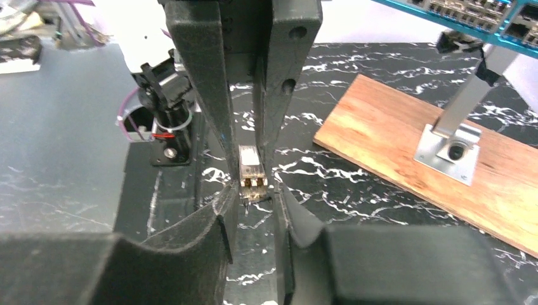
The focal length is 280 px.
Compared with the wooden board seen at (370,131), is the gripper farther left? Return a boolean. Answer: True
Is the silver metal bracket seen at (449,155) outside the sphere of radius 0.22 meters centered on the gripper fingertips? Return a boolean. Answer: True
